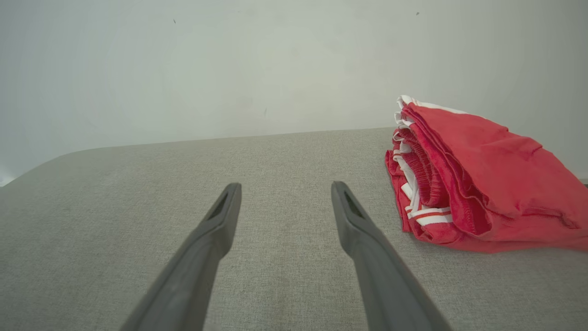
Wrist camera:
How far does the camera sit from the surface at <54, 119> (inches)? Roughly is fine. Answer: 28 inches
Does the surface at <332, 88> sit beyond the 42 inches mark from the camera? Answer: No
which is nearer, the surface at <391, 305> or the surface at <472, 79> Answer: The surface at <391, 305>
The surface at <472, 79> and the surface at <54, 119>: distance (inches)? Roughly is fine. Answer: 49 inches
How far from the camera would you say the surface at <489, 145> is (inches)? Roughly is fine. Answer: 9 inches
